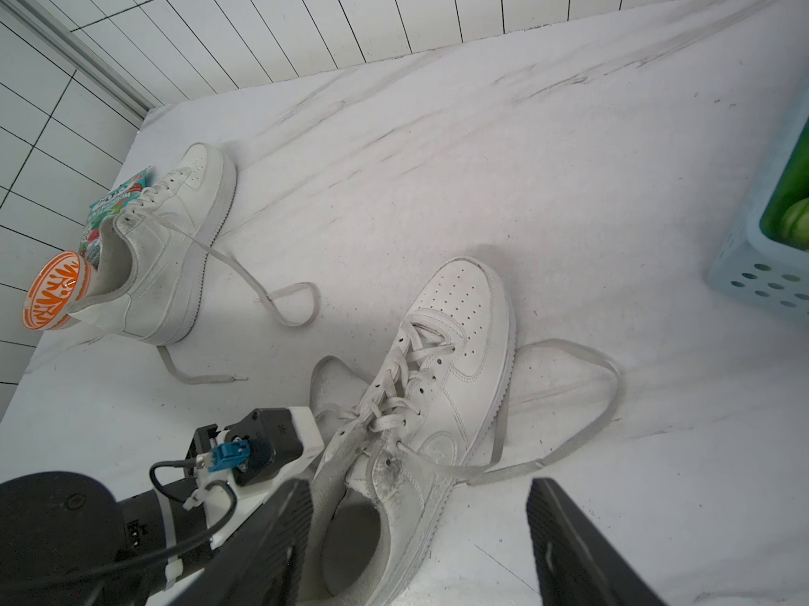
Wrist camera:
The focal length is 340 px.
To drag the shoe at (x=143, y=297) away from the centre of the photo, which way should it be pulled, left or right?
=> Left
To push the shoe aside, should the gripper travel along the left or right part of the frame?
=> Left
